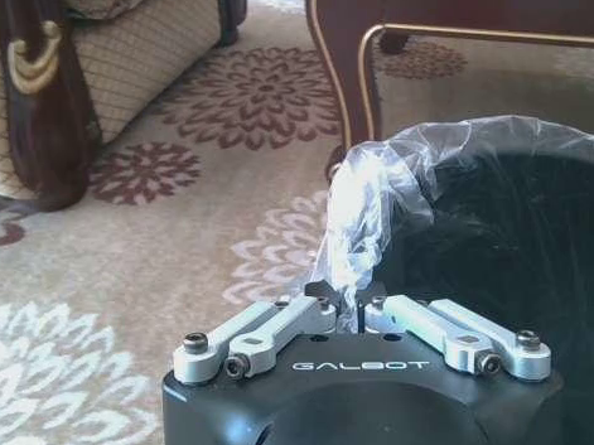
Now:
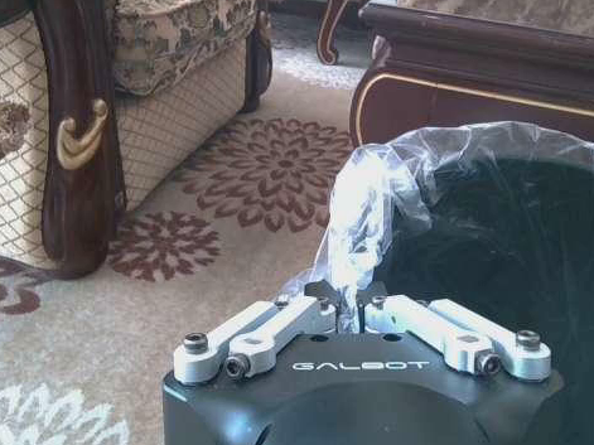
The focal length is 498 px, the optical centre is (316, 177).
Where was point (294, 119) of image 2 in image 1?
[275, 47]
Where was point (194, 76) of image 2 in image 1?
[158, 3]
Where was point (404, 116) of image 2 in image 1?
[360, 2]
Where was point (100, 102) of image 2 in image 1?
[50, 23]
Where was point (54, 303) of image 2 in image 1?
[39, 232]
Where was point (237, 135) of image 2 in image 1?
[217, 67]
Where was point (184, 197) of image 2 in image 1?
[164, 127]
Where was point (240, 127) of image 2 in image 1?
[219, 60]
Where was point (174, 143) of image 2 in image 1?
[145, 73]
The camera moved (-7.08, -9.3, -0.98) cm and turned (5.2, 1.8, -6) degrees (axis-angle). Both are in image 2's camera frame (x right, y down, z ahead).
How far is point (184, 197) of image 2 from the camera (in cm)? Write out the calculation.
Same point in image 1: (164, 127)
Lens distortion: small
With the camera's turn undone = (164, 127) rotated by (-5.2, -1.8, 6) degrees = (152, 156)
Shift in y = 156 - 197 = -41 px
Pixels from centre = 156 - 177 = -21 px
Depth = (focal length * move down - pixels from centre * move ahead) / shift = (498 * (-9.3) - (-21) * (-0.98)) / (-41) = (-4631.4 - 20.58) / (-41) = -4651.98 / (-41) = 113.5 cm
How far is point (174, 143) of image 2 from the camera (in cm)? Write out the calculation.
Same point in image 1: (145, 73)
Lens distortion: small
With the camera's turn undone = (145, 73) rotated by (-5.2, -1.8, 6) degrees = (140, 101)
Shift in y = 101 - 143 = -42 px
Pixels from centre = 101 - 177 = -76 px
Depth = (focal length * move down - pixels from centre * move ahead) / shift = (498 * (-9.3) - (-76) * (-0.98)) / (-42) = (-4631.4 - 74.48) / (-42) = -4705.88 / (-42) = 112.0 cm
